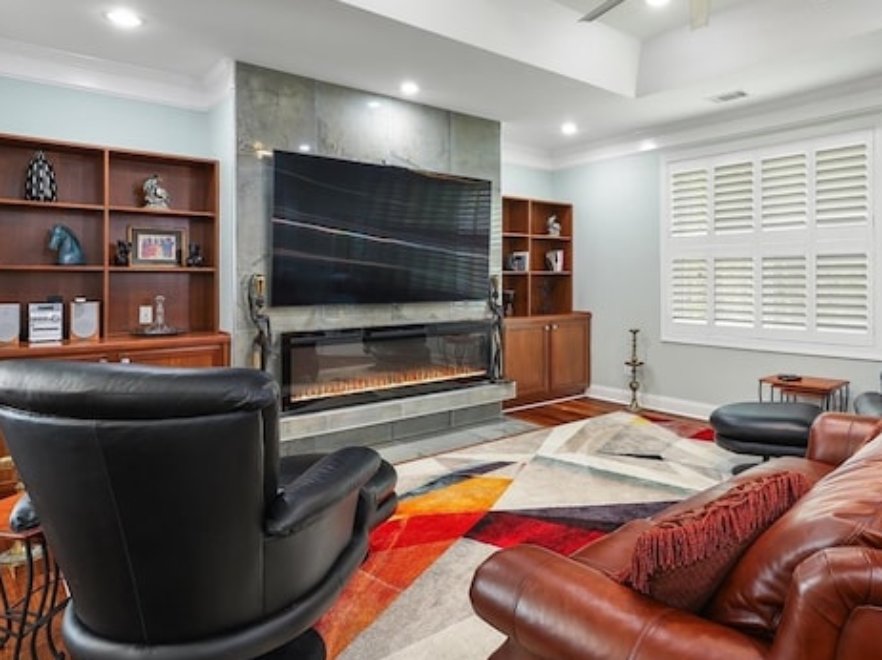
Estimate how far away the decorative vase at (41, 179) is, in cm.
360.4
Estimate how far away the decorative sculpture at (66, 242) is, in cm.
368.6
